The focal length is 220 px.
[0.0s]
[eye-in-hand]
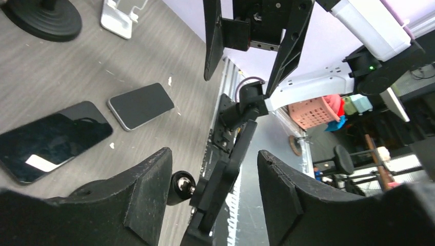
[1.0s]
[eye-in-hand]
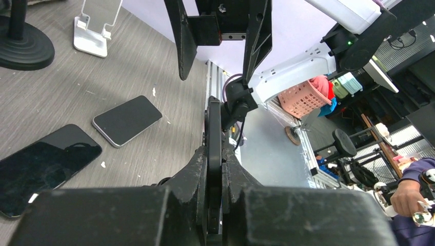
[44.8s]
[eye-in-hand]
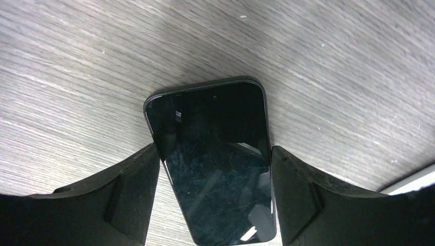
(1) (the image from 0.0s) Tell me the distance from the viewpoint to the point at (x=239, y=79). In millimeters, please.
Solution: 839 mm.
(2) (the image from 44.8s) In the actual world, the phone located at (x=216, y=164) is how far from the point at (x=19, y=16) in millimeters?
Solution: 132 mm.
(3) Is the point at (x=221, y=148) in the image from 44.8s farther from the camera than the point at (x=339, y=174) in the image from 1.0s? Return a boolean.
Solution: False
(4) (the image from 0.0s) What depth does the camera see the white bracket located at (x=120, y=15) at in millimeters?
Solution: 496 mm.
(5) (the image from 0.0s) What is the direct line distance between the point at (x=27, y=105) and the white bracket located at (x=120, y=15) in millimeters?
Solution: 291 mm.
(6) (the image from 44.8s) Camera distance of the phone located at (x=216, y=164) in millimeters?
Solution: 146 mm.
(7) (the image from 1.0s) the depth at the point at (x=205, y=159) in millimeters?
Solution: 110 mm.
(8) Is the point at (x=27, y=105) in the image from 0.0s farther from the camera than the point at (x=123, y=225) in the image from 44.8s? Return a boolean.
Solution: True
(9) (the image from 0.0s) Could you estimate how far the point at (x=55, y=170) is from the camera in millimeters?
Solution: 303 mm.
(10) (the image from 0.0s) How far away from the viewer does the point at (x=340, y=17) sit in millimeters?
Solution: 364 mm.
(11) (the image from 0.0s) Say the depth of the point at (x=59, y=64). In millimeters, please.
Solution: 370 mm.
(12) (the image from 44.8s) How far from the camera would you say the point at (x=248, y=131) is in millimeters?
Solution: 137 mm.
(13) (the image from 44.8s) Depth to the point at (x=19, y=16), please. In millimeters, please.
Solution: 111 mm.
